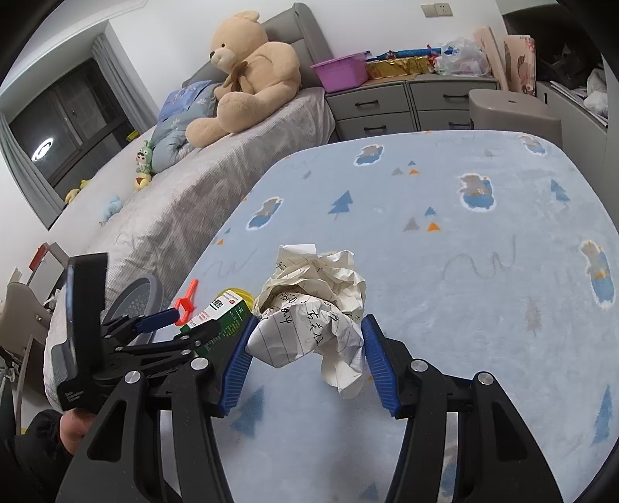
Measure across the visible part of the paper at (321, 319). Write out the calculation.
Real span ~ 5.5 cm
Edge pixels: (253, 308), (359, 326)
Span in the image = sqrt((359 - 253)**2 + (326 - 308)**2) = 108 px
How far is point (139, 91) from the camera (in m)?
1.38
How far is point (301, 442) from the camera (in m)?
0.15
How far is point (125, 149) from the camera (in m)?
1.41
